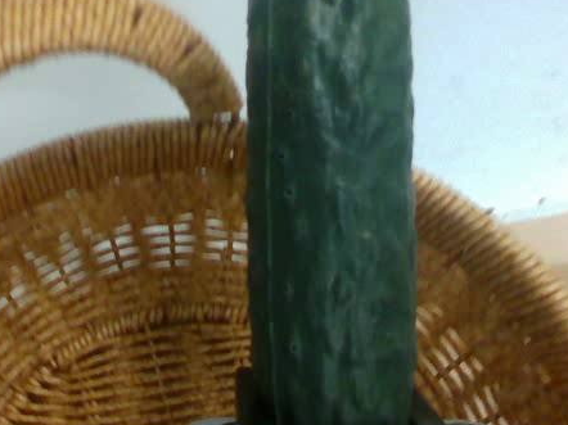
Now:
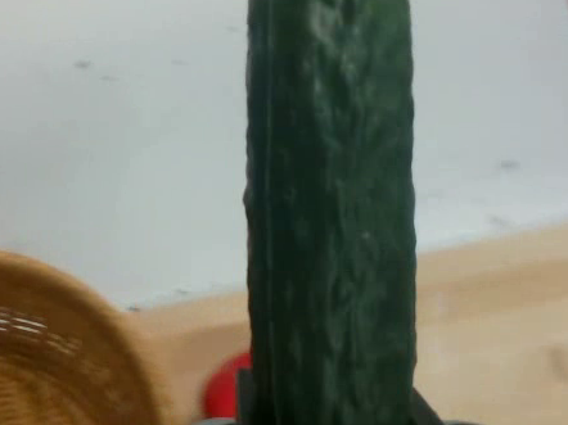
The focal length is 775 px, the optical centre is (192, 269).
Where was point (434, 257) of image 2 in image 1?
out of view
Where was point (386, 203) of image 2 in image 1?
moved
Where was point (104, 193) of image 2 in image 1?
hidden
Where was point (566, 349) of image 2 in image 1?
out of view
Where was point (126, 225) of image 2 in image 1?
hidden
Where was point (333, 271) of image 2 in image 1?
moved
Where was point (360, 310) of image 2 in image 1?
moved
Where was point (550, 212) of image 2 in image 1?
out of view
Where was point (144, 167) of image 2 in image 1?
hidden
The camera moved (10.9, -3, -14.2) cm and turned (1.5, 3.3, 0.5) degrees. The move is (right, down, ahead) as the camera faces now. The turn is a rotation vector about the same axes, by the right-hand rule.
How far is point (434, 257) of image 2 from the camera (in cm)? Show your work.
Match in image 1: out of view, so can't triangulate
Depth by eye ~ 45.0 cm
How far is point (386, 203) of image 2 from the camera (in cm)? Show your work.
Match in image 1: it moved, so can't triangulate
Depth by eye ~ 13.4 cm
